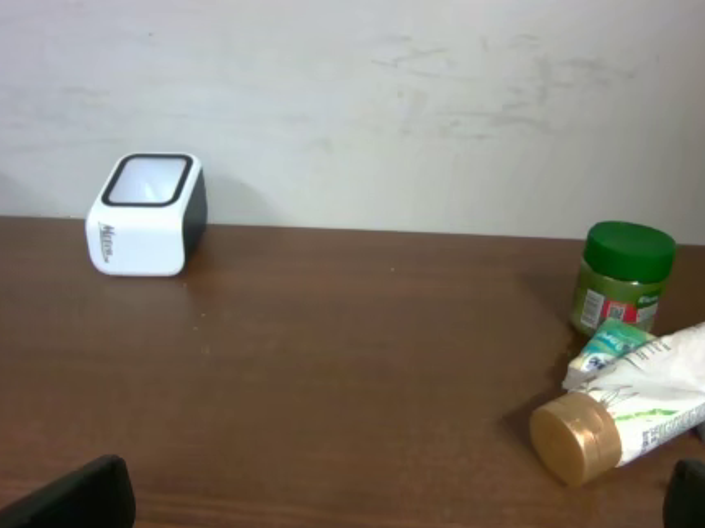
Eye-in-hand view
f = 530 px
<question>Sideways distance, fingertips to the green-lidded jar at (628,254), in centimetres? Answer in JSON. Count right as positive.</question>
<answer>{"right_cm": 17.5}</answer>
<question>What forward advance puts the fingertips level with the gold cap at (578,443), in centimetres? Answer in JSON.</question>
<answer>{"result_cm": 15.6}</answer>
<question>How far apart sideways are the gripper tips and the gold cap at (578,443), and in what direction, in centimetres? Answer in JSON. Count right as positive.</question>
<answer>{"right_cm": 9.9}</answer>
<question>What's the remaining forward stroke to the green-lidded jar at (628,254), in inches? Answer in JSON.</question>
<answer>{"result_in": 11.9}</answer>
